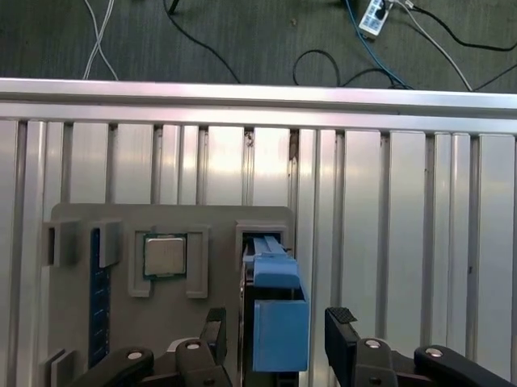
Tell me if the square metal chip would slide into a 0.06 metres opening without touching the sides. yep
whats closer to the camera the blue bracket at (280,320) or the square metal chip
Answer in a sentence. That's the blue bracket.
